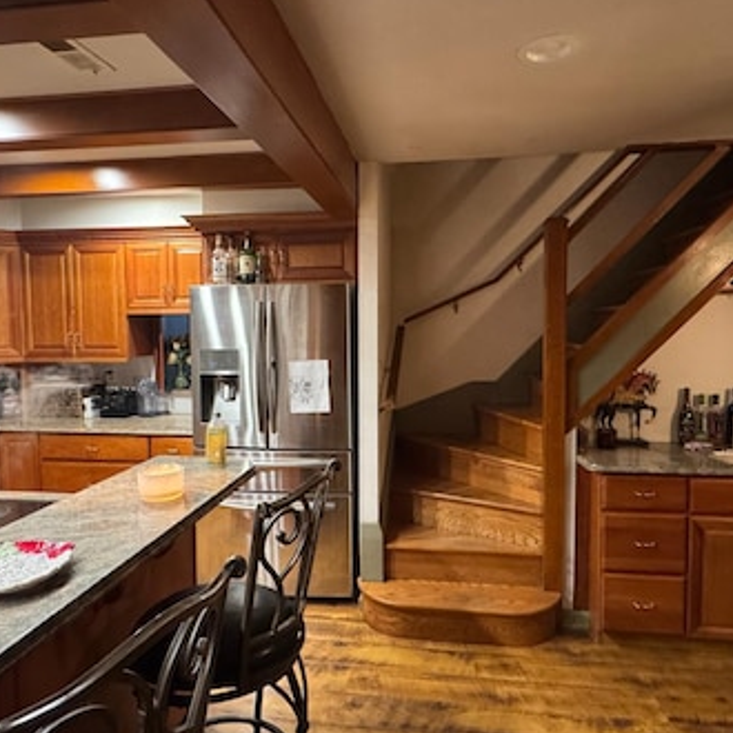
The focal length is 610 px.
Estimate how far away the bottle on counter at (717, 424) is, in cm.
343.6
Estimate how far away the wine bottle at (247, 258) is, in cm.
349.4
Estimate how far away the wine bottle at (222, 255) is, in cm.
360.9
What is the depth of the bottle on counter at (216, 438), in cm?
227.5
